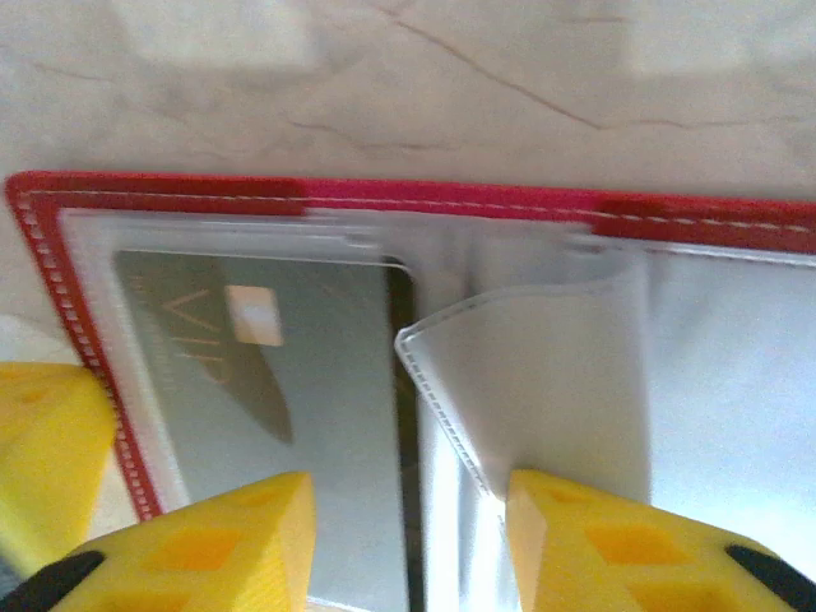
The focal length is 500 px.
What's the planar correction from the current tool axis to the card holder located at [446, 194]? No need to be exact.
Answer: 5 mm to the right and 55 mm up
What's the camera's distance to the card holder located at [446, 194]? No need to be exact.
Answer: 73 mm
